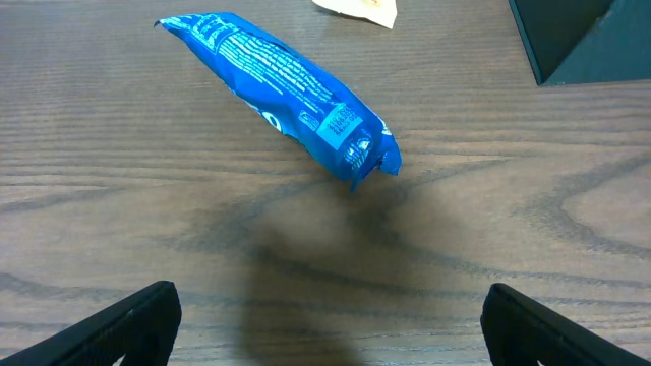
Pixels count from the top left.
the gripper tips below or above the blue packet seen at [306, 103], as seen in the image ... below
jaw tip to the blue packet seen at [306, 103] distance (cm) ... 12.3
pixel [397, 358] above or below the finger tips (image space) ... below
